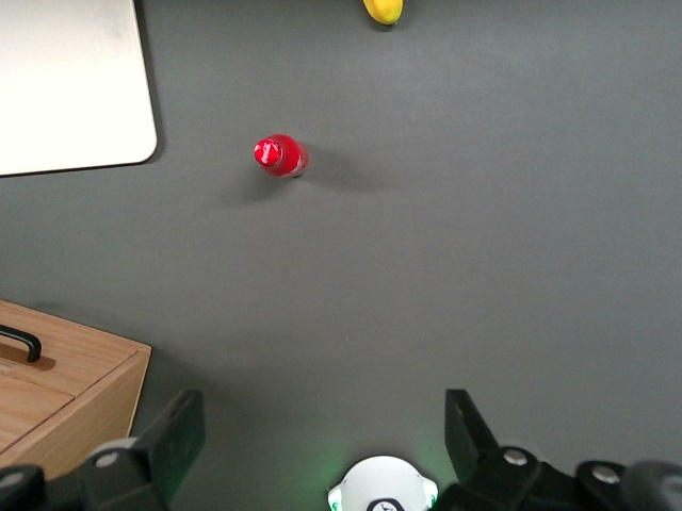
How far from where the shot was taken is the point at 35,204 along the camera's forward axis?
62.2 centimetres

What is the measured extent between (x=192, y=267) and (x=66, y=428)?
260mm

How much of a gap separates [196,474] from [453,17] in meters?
0.835

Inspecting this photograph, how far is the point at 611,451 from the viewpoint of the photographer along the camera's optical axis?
27.76 inches

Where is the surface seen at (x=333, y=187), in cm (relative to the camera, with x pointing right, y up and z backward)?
(-1.9, 10.3, -62.0)

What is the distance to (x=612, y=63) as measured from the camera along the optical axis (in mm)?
590

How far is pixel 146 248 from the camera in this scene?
0.633 metres

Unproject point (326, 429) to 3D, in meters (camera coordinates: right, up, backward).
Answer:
(-0.032, -0.293, -0.689)

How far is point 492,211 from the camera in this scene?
62.9 centimetres

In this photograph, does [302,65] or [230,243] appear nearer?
[302,65]

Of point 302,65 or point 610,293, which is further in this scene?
point 610,293

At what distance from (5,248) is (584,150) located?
90.0 cm

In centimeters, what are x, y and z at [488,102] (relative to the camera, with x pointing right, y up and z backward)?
(21.0, 22.6, -60.1)

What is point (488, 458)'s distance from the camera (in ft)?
0.327

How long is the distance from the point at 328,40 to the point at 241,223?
0.294m

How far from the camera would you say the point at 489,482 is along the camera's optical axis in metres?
0.087

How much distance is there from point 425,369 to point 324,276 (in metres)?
0.228

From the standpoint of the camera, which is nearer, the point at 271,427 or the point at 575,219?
the point at 575,219

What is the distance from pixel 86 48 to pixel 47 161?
0.576 ft

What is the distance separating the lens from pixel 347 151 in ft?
2.005

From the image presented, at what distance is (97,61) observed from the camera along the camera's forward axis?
23.06 inches
